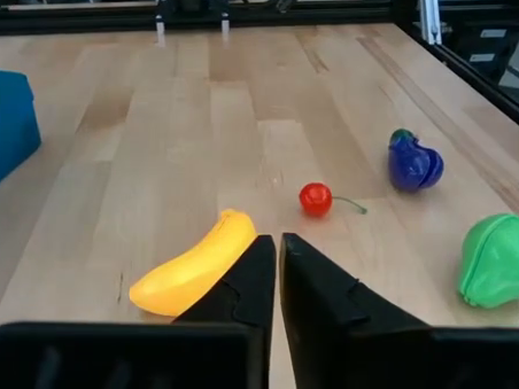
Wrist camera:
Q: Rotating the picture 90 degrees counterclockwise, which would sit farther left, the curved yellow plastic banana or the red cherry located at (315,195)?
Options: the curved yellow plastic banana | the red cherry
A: the red cherry
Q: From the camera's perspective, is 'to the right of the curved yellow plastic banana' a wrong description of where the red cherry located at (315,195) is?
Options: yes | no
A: no
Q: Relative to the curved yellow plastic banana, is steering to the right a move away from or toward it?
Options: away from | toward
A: away from
